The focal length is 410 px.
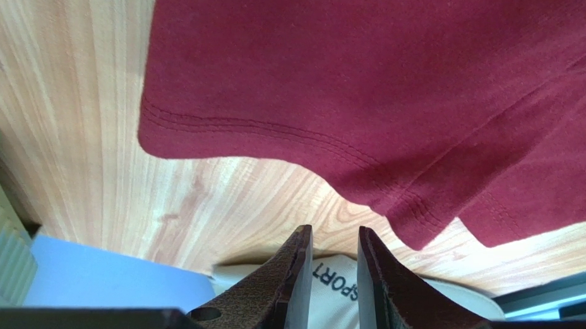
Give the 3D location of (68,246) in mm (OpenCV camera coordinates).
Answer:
(-183, 68, 352)

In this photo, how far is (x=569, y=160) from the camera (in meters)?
0.151

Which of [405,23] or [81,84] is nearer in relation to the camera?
[405,23]

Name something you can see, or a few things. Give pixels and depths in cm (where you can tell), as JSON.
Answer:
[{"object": "cap", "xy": [463, 295]}, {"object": "shirt", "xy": [459, 76], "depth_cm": 11.5}]

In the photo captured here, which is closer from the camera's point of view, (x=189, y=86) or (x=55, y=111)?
(x=189, y=86)

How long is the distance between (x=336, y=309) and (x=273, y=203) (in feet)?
0.330

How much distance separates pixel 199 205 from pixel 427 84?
172 millimetres

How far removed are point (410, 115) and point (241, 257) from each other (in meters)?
0.223

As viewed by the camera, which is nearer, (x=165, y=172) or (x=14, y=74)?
(x=14, y=74)

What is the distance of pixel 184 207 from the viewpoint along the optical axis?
26.2 cm

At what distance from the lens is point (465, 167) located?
0.456ft

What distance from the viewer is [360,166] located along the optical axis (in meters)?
0.161

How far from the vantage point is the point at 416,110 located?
0.431 ft

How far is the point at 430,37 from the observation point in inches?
4.37

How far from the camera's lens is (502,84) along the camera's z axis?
112 mm

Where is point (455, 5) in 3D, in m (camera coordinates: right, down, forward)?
(0.042, -0.041, 0.102)

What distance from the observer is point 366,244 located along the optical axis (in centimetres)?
11.6

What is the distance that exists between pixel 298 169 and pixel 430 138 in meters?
0.077
